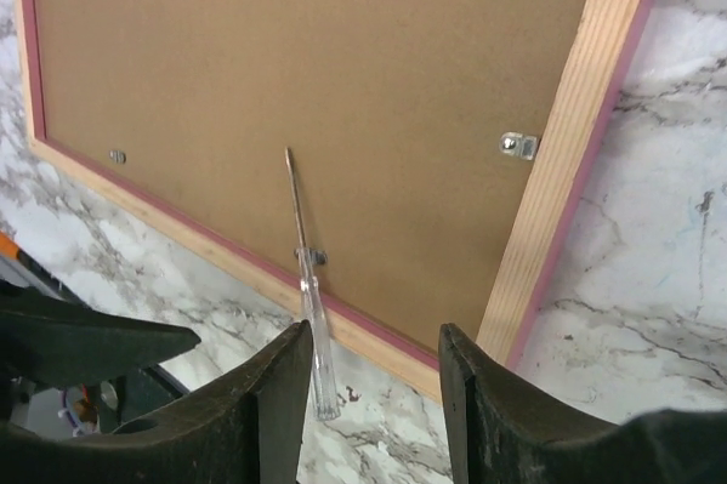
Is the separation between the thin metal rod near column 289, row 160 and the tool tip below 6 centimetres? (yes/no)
no
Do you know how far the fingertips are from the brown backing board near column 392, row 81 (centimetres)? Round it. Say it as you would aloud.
eleven centimetres
